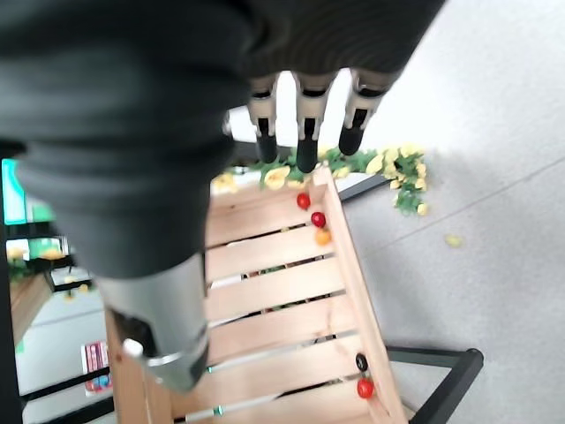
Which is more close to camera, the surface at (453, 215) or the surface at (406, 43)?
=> surface at (406, 43)
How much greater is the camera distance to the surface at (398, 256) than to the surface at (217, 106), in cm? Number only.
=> 75.0
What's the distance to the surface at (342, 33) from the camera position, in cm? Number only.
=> 6.8
